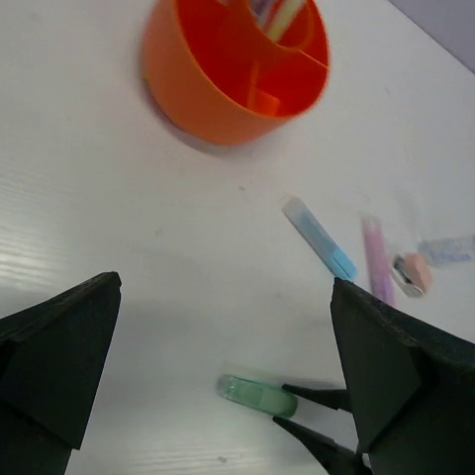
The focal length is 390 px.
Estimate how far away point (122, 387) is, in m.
0.308
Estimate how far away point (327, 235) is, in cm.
43.4
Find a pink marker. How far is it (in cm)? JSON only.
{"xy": [378, 262], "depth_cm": 47.7}
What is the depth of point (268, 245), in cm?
40.1
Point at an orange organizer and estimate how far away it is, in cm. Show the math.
Pixel: (211, 39)
Endpoints: (143, 72), (328, 72)
Apparent size = 328 - 143 = 185 px
Real size ≈ 15.7 cm
Distance from the camera = focal length * real size / apparent size = 390 * 15.7 / 185 = 33.1 cm
